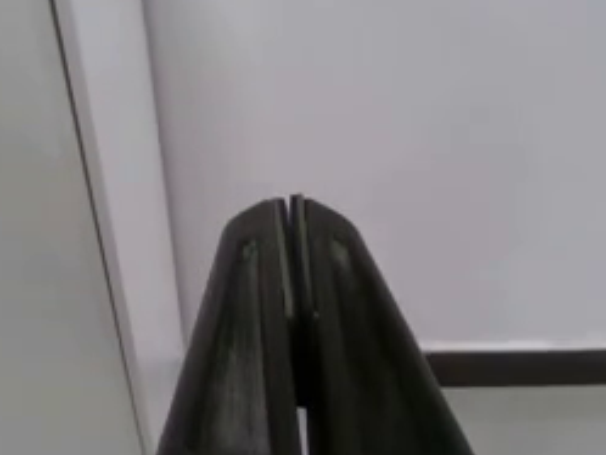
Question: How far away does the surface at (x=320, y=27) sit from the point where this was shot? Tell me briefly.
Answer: The surface at (x=320, y=27) is at a depth of 35.5 inches.

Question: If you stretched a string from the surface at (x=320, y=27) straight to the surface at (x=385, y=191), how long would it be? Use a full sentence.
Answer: The 3D distance between the surface at (x=320, y=27) and the surface at (x=385, y=191) comes to 10.3 inches.

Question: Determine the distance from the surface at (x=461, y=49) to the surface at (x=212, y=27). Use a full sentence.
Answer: The estimated distance from the surface at (x=212, y=27) to the surface at (x=461, y=49) is 11.1 inches.

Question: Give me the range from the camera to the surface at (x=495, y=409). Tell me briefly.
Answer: The surface at (x=495, y=409) is at a depth of 46.1 inches.

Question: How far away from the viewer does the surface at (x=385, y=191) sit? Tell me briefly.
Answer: The surface at (x=385, y=191) sits 42.3 inches from the camera.

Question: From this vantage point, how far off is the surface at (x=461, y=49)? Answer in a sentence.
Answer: The distance between the camera and the surface at (x=461, y=49) comes out to 36.8 inches.

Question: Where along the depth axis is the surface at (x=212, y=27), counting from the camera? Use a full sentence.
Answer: The distance between the lens and the surface at (x=212, y=27) is 35.1 inches.

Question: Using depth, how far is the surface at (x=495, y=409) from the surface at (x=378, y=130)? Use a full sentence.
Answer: In the real scene, the surface at (x=495, y=409) and the surface at (x=378, y=130) are separated by 18.0 inches, point to point.

